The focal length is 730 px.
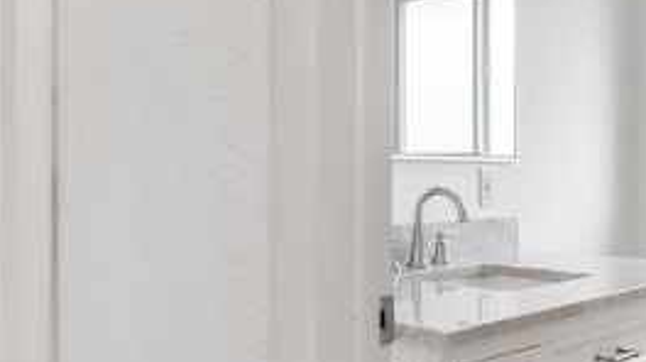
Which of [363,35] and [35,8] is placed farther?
[35,8]

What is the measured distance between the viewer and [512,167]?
257 centimetres

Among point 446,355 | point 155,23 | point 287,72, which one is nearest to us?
point 287,72

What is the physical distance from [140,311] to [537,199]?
1.93 metres

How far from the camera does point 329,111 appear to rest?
81 cm

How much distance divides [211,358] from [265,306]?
0.13 metres

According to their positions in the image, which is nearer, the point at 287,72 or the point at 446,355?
the point at 287,72

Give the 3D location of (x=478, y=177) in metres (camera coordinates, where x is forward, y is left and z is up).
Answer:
(2.43, -0.47, 0.01)

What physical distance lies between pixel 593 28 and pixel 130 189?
236 cm

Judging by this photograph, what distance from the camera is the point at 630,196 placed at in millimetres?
3174

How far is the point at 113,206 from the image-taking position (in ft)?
3.50

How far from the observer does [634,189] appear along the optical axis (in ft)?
10.4

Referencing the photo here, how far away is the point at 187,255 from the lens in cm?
96

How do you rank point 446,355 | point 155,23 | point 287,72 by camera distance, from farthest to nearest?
point 446,355 → point 155,23 → point 287,72

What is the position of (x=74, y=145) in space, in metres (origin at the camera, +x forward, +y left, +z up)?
(1.14, 0.40, 0.06)

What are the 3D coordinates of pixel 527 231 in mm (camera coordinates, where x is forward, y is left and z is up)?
(2657, -666, -169)

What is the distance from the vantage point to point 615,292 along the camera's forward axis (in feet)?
5.41

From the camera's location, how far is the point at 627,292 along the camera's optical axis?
5.48 feet

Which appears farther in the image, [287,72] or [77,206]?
[77,206]

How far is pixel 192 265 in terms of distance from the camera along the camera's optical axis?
0.95 meters

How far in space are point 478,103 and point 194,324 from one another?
1.67 m

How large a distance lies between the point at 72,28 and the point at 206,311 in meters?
0.53

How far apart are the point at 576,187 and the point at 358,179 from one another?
7.25 feet
